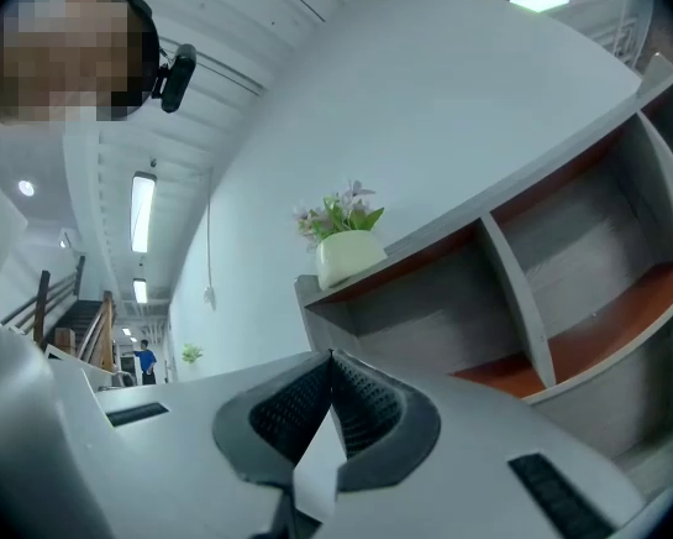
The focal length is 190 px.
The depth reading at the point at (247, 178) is 34.5 in.
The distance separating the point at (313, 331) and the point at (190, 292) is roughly 74.1 in.
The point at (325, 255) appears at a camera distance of 11.9 in.
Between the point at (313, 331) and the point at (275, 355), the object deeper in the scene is the point at (275, 355).
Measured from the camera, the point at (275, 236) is 25.6 in away.
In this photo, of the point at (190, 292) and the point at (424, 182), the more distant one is the point at (190, 292).
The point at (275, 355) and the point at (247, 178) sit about 34.2 in from each other.
